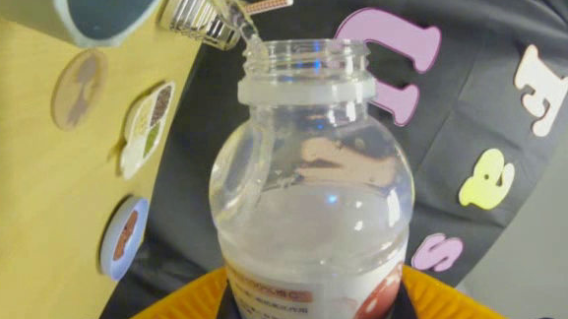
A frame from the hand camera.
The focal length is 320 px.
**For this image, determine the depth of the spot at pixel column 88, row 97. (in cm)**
26 centimeters

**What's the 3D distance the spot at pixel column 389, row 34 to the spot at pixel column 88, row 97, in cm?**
76 centimeters

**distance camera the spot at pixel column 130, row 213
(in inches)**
18 inches

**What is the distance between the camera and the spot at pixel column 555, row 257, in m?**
1.06 meters

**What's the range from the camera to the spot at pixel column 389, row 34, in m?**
0.77 meters

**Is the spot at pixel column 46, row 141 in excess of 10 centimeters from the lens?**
yes

